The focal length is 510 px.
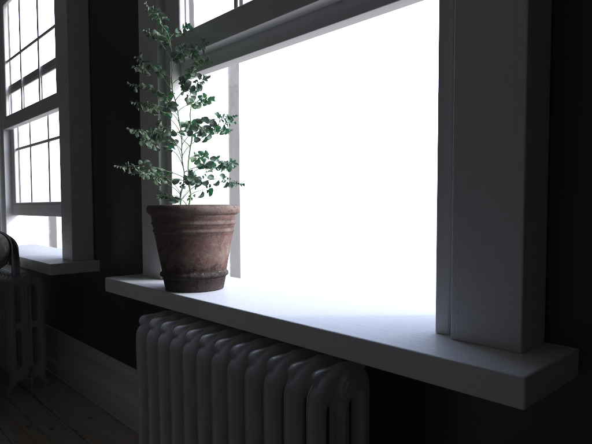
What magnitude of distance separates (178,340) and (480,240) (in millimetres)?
1115

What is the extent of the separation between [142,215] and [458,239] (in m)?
1.67

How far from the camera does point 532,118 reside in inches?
45.7

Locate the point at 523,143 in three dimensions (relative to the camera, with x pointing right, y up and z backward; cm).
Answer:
(51, 20, -115)

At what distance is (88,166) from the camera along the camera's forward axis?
323cm

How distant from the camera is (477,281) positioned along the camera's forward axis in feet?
4.05

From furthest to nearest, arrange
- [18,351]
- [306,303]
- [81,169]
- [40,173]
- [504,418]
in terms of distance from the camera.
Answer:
1. [40,173]
2. [18,351]
3. [81,169]
4. [306,303]
5. [504,418]

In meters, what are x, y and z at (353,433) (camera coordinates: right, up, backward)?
(0.16, -0.57, -1.46)

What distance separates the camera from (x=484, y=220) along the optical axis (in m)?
1.22

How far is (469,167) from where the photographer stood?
4.07 ft

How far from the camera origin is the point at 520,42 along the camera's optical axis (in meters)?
1.14

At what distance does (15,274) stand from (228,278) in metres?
1.45

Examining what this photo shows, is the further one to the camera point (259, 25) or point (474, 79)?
point (259, 25)

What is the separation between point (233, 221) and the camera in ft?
6.81

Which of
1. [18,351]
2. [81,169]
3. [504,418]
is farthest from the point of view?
[18,351]

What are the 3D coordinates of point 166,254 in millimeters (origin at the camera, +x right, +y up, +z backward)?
(-502, -87, -1993)

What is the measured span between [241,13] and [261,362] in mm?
1270

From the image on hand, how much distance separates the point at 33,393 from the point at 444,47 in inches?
134

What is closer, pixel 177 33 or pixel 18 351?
pixel 177 33

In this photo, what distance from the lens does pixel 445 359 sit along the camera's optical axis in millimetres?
1132

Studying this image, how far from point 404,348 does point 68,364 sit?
3.12m

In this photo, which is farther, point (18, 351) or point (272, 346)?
point (18, 351)

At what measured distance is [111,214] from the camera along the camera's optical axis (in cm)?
307
